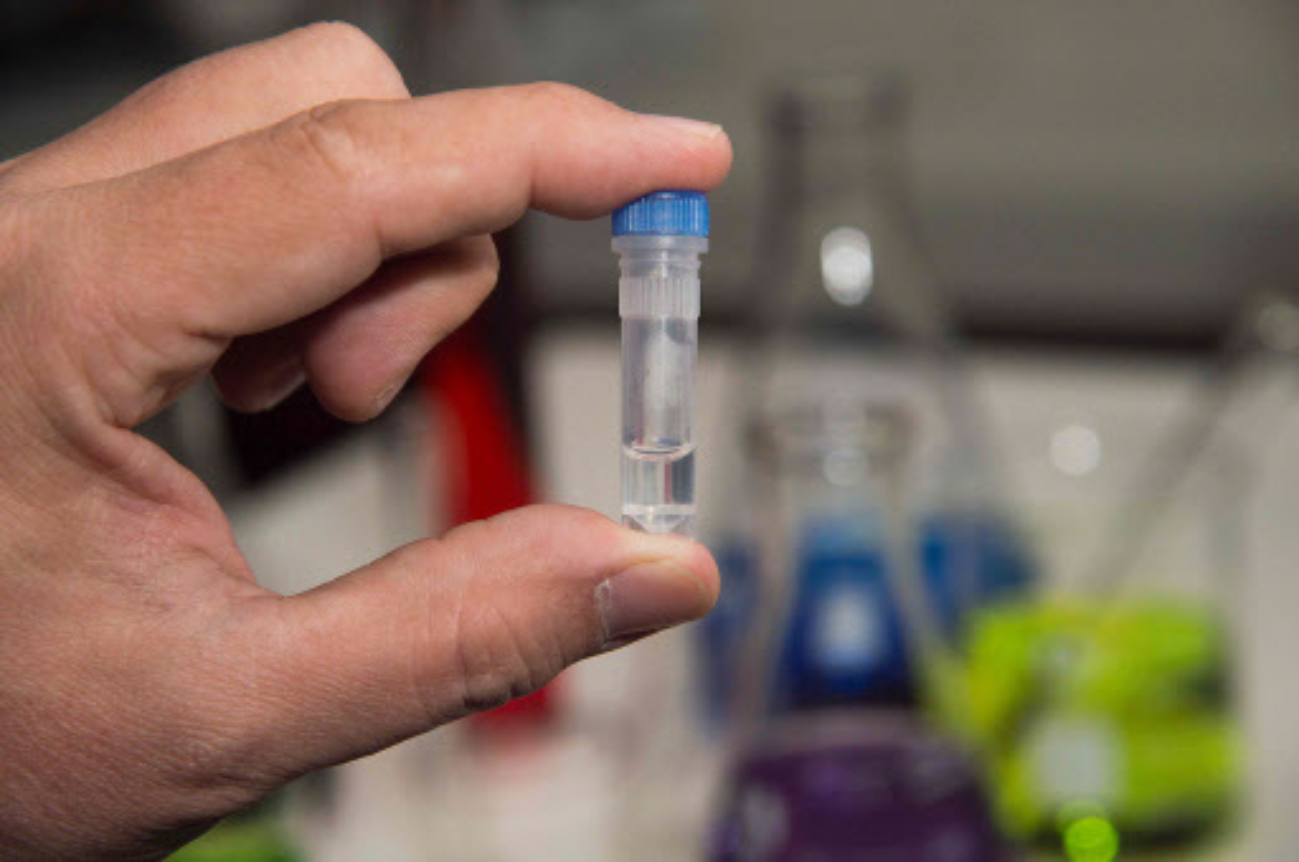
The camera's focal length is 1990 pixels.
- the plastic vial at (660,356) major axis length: 0.047 m.
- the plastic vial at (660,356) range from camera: 0.279 m.
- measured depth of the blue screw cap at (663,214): 0.274 m.
